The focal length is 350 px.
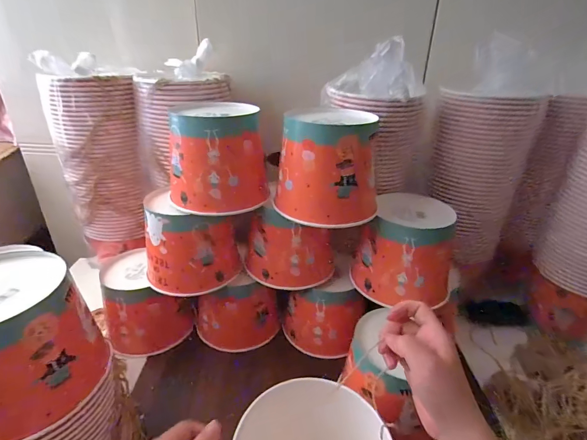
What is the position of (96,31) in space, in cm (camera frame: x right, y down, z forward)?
(-92.8, -88.9, 162.5)

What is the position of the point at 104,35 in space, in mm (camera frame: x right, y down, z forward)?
(-907, -884, 1654)

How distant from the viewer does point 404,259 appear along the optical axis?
0.504 metres

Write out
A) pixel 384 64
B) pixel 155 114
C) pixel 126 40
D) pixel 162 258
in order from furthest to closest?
1. pixel 126 40
2. pixel 155 114
3. pixel 162 258
4. pixel 384 64

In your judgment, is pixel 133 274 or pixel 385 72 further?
pixel 133 274

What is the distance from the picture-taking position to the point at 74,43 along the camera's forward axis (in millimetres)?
1509

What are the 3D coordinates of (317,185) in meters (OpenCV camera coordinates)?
(0.032, -0.045, 0.456)

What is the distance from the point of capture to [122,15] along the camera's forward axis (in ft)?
5.454

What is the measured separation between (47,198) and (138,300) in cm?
55.9

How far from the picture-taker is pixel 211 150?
47.1 cm

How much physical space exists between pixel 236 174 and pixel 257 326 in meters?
0.288

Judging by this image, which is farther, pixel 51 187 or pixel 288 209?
pixel 51 187

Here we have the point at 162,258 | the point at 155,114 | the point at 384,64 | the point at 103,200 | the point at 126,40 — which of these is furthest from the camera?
the point at 126,40

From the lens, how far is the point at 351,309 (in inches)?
23.18

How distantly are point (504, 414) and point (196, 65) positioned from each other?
0.763 m

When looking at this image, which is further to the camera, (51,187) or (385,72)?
(51,187)

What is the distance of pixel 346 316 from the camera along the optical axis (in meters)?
0.589

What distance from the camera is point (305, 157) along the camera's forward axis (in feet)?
1.477

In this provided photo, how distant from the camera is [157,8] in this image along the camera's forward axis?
1.705 meters

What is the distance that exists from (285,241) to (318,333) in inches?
7.44

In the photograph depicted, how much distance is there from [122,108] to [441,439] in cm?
65.3

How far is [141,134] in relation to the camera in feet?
2.013

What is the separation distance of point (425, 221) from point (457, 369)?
0.276 meters
